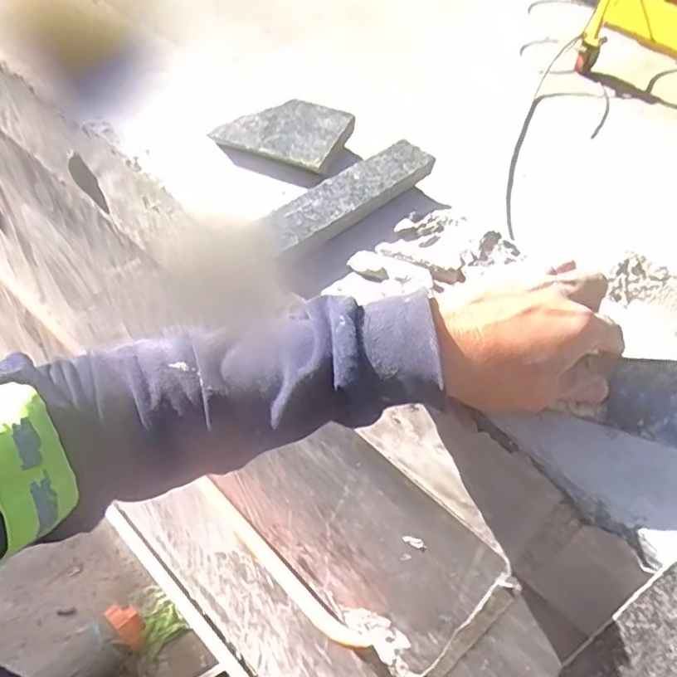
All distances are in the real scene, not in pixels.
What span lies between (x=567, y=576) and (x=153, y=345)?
288mm

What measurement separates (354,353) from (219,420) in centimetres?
8.7

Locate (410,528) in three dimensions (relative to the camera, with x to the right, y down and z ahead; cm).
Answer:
(6.0, 15.9, 52.2)

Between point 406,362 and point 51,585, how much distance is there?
133.4cm

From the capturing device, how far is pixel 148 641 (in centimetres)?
129.5

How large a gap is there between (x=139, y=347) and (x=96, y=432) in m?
0.053

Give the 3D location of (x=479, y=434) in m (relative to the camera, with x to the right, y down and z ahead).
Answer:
(0.084, 0.057, 0.371)

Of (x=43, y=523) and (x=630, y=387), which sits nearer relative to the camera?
(x=43, y=523)

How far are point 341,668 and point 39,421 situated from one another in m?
0.745

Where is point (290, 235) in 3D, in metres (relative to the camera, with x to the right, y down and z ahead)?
(-0.033, -0.072, 0.434)

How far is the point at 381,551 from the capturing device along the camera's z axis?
58.3cm

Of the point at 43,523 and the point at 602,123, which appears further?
the point at 602,123

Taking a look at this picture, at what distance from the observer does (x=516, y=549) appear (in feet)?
1.364

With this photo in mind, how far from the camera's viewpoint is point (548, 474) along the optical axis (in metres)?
0.353

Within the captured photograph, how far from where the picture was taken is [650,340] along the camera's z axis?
1.461ft

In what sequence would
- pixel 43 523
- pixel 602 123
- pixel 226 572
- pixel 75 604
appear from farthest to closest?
1. pixel 602 123
2. pixel 75 604
3. pixel 226 572
4. pixel 43 523

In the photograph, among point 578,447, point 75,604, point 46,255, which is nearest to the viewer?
point 578,447

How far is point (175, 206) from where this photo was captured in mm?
494

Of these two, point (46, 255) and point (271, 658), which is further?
point (271, 658)

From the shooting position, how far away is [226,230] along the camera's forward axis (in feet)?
1.669

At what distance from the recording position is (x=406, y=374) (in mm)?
314

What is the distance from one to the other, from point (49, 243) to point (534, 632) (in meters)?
0.767

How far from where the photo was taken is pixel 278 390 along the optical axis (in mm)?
330
